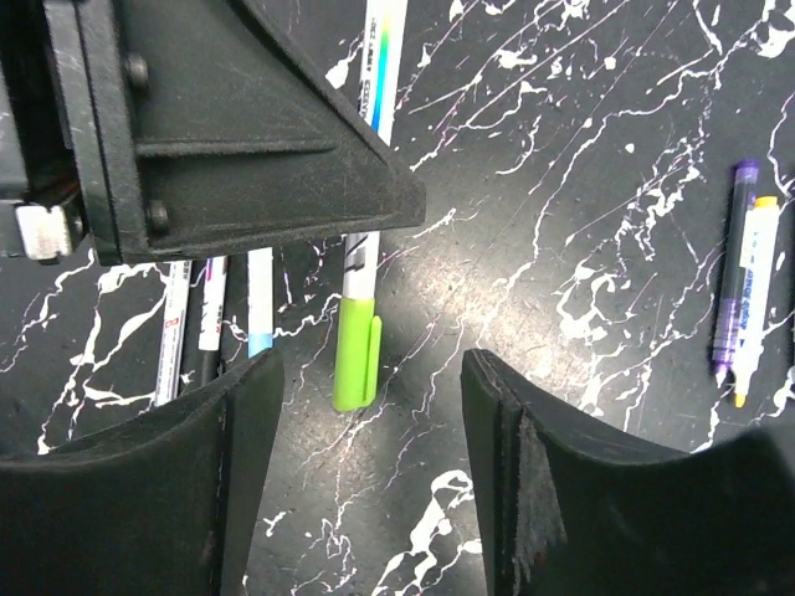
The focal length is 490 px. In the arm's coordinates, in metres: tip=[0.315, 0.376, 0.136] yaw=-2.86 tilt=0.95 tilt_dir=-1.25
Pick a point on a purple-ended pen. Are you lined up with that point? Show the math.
Purple-ended pen: at (747, 173)
Spot straight below the gripper: (373, 356)
Offset right in the picture: about 0.191 m
Offset up in the picture: about 0.094 m
Picture right, in the arm's axes = (cos(yaw), sin(yaw)) = (cos(-2.86), sin(-2.86)) = (-0.961, -0.278)
Picture up, in the arm's axes = (-sin(yaw), cos(yaw)) = (0.278, -0.961)
Move = offset right * picture right + offset up * picture up = 0.191 * (-0.961, -0.278) + 0.094 * (0.278, -0.961) = (-0.157, -0.143) m
Target = tip + move = (0.315, 0.376) + (-0.157, -0.143) = (0.158, 0.233) m
Distance to move = sqrt((-0.157)^2 + (-0.143)^2) = 0.212 m
Lined up (within 0.02 m)? 0.212 >= 0.02, so no
